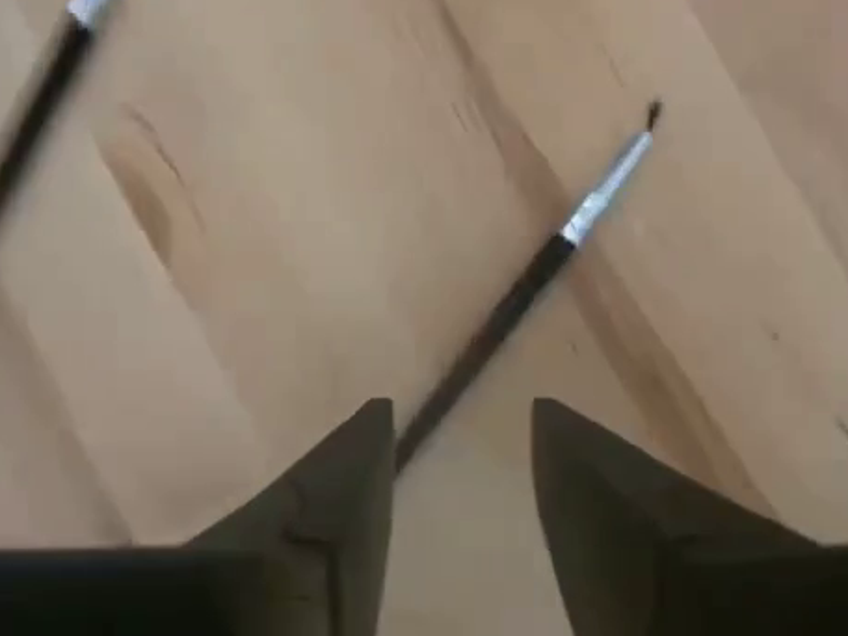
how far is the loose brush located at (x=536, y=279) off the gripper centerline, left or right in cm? Right by 1.9 centimeters.
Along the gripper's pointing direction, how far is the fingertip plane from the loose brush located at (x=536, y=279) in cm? Around 4.1 centimeters.
